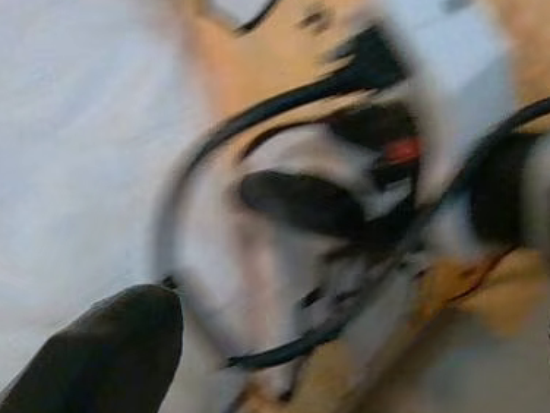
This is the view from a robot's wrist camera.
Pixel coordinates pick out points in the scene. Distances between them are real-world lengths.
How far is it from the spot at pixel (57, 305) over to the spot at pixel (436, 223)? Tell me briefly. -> Close to 6.4 inches.
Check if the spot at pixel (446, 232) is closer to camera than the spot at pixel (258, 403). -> Yes
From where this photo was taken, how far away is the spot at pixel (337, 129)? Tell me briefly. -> Its depth is about 10.8 inches.
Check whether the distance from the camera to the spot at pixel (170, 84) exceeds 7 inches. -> Yes
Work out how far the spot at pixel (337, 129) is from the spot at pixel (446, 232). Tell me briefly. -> Roughly 3.2 inches.
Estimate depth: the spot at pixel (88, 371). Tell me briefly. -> Around 2.8 inches.
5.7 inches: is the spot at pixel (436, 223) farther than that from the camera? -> Yes
